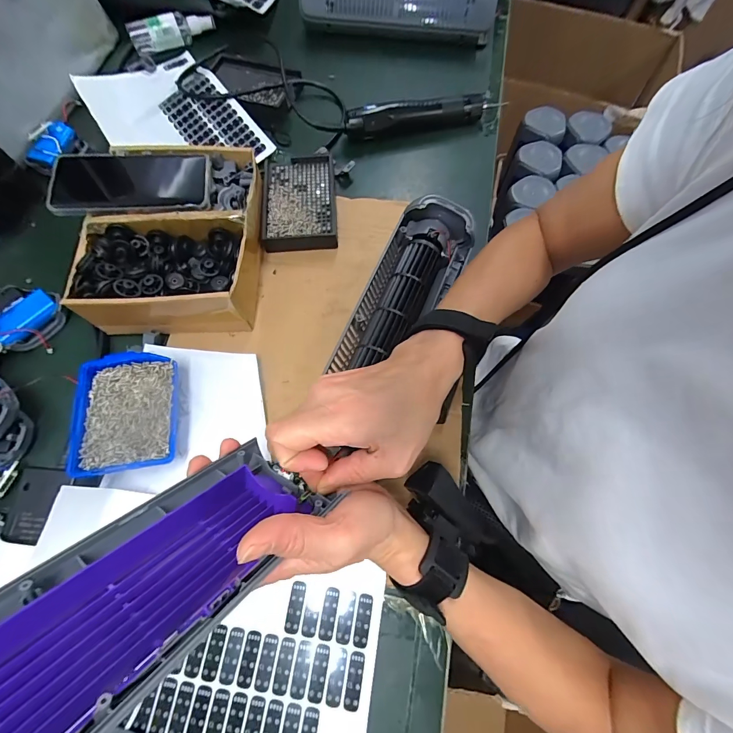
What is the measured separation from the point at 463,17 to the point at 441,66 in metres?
0.076

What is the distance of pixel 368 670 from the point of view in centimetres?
29.7

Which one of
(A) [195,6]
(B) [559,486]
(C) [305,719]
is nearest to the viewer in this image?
(B) [559,486]

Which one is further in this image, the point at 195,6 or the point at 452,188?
the point at 195,6

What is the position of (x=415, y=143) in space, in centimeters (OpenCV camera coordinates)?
(7.2, -32.5, 53.0)

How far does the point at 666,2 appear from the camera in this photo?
158.8cm

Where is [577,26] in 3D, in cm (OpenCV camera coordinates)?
(60.6, -97.6, 104.3)

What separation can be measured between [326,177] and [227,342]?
0.253 meters

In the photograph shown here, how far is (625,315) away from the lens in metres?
0.214

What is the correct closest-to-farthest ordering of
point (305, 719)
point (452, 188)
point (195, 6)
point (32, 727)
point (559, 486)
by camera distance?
1. point (32, 727)
2. point (559, 486)
3. point (305, 719)
4. point (452, 188)
5. point (195, 6)

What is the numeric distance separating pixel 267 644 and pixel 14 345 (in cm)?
40.2

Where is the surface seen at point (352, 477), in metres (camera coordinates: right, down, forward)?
(-0.009, 0.073, 0.238)

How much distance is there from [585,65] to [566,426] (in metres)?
1.335

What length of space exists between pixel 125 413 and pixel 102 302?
109mm

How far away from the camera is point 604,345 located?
220 mm

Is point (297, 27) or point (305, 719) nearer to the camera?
point (305, 719)

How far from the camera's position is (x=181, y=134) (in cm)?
52.3

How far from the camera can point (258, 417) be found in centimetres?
36.2

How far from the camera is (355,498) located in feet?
0.733

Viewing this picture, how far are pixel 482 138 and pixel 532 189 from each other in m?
0.139

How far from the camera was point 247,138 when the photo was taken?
20.10 inches

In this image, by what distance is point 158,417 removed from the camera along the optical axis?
1.130ft

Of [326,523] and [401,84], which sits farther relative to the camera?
[401,84]
